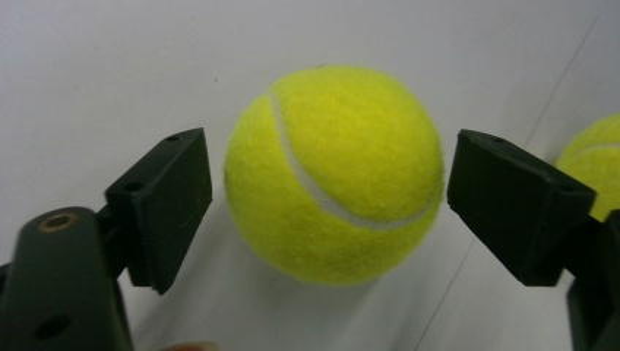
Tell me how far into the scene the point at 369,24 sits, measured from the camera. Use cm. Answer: 17.1
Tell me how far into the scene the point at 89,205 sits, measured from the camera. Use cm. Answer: 11.4
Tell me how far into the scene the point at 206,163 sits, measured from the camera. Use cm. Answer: 9.6
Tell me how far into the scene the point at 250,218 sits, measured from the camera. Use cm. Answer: 7.5
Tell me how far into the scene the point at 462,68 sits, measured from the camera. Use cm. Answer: 17.7
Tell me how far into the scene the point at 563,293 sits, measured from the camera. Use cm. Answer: 14.6
